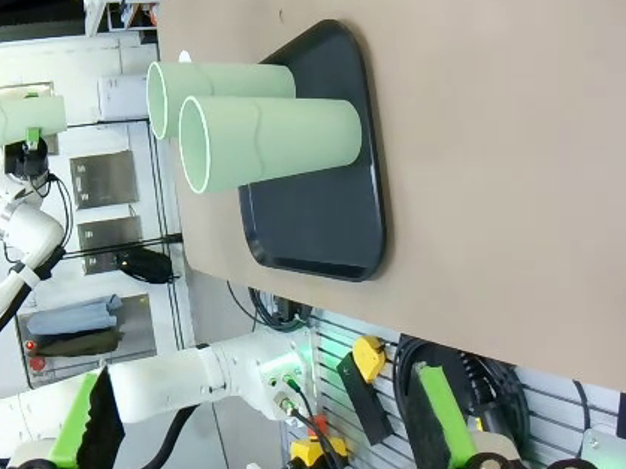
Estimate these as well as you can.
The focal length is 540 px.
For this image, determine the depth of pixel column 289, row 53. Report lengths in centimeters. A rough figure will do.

59 centimeters

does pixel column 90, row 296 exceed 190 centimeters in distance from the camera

Yes

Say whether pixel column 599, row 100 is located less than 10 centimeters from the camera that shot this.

No

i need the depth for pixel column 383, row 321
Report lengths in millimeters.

529 millimeters

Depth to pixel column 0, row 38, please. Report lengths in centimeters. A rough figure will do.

362 centimeters

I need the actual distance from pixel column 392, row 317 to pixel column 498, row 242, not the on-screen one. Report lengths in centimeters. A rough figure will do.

16 centimeters

